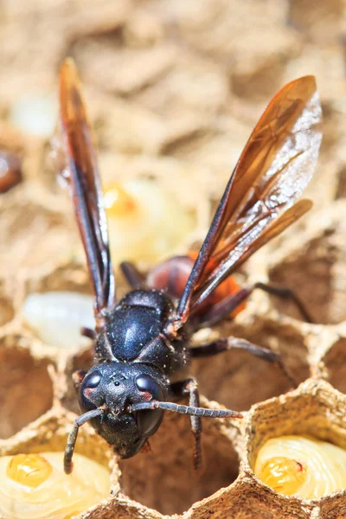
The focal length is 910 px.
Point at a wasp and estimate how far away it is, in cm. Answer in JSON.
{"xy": [188, 280], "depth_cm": 5.9}
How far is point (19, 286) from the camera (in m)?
0.07
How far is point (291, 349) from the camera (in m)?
0.07
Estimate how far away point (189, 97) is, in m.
0.09
